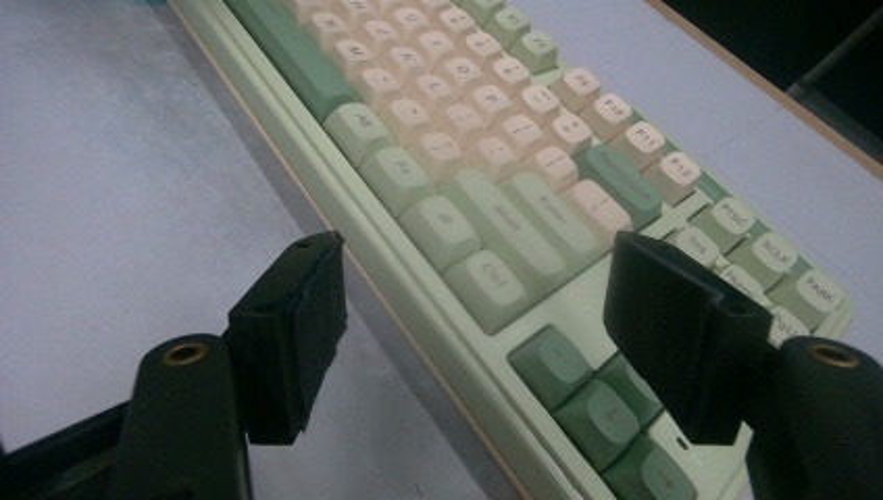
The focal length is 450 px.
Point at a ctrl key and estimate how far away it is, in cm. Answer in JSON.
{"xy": [482, 282], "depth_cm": 13.2}
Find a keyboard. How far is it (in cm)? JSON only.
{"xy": [480, 163], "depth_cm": 16.3}
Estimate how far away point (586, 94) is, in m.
0.195
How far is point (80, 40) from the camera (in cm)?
17.7
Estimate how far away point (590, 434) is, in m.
0.116
